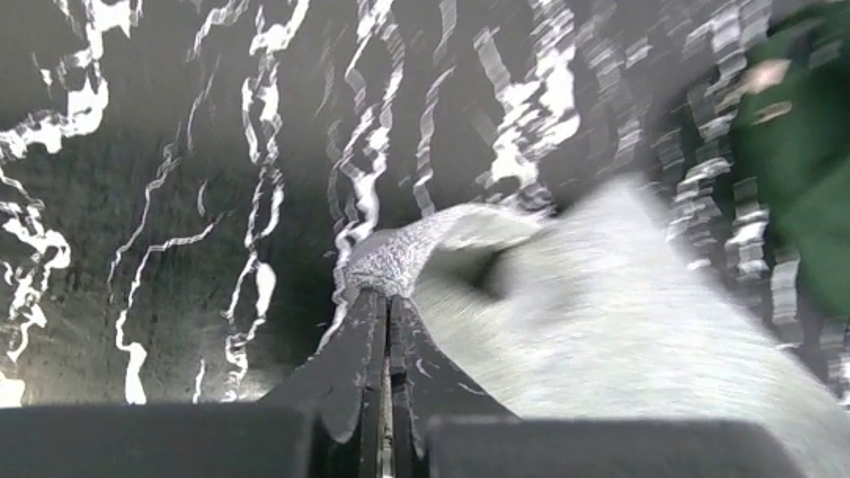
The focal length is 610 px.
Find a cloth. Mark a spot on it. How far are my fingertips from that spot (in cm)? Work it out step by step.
Where the fingertips would meet: pixel (392, 314), depth: about 14.9 cm
Cloth: pixel (817, 118), depth: about 45.0 cm
Forward = object depth - fingertip depth = 45.0 - 14.9 = 30.1 cm
Right of the fingertips: about 31.2 cm
Down from the fingertips: about -10.6 cm
Distance = sqrt(forward^2 + right^2 + down^2) = sqrt(30.1^2 + 31.2^2 + (-10.6)^2) = 44.6 cm
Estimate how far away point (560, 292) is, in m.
0.38
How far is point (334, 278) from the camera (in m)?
0.34
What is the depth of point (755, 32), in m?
0.51
